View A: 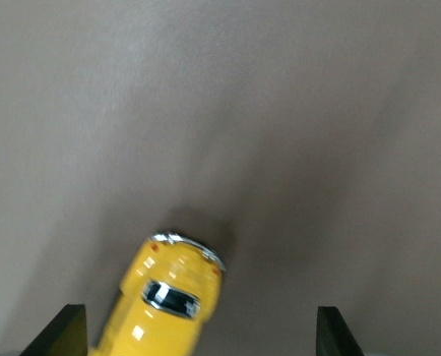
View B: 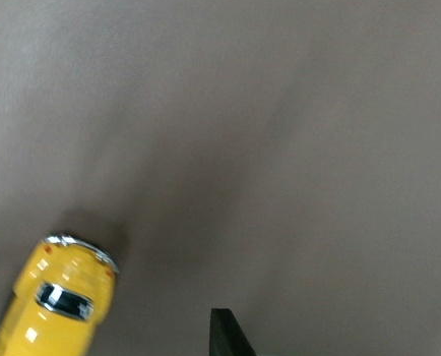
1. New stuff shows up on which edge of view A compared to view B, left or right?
left
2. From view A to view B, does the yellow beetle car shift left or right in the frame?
left
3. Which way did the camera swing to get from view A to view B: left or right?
right
